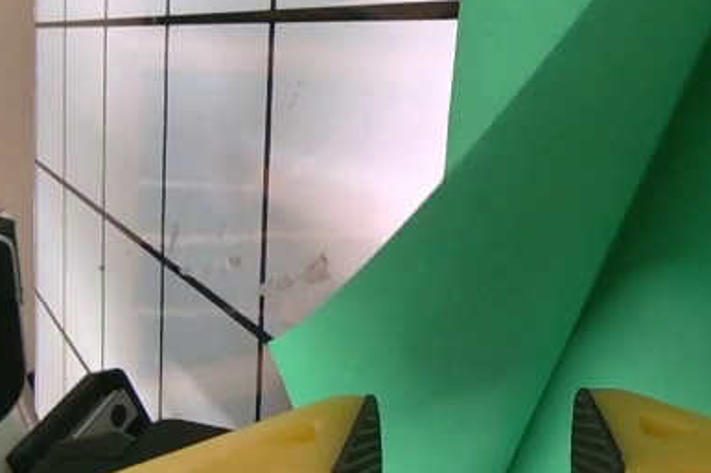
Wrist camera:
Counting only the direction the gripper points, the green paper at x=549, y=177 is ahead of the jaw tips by 2.1 cm.
